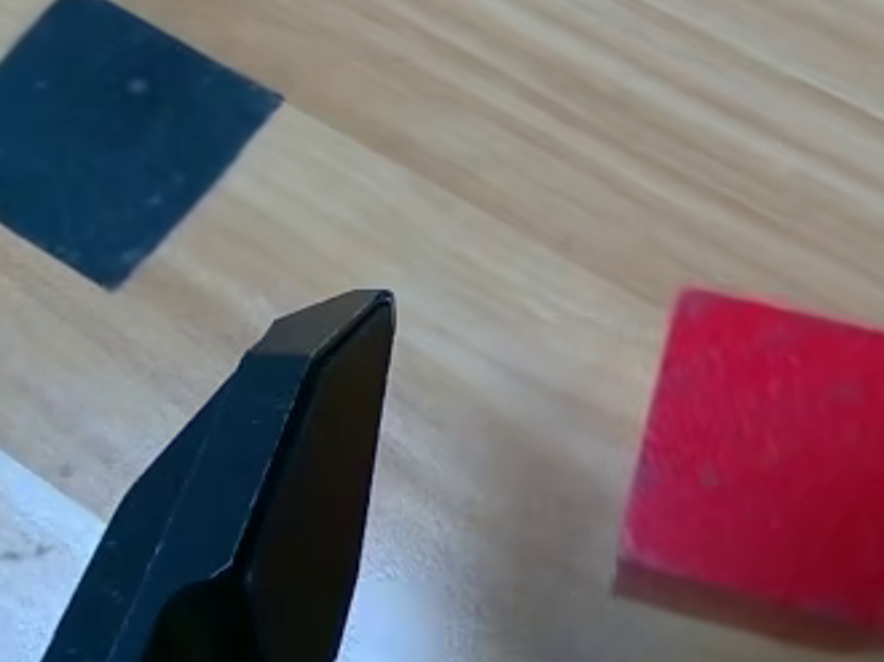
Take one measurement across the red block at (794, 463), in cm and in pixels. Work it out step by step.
Actual size ≈ 4.8 cm
Endpoints: (759, 618), (828, 320)
Size in pixels = sqrt((828 - 759)^2 + (618 - 320)^2) = 306 px
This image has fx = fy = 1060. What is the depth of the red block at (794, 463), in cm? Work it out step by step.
Depth = focal length * actual size / size in pixels = 1060 * 4.8 / 306 = 16.6 cm
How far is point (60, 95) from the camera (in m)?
0.21
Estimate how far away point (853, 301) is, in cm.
18.4
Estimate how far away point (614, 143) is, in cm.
19.9
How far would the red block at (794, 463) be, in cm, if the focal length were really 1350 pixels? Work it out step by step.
Depth = focal length * actual size / size in pixels = 1350 * 4.8 / 306 = 21.2 cm
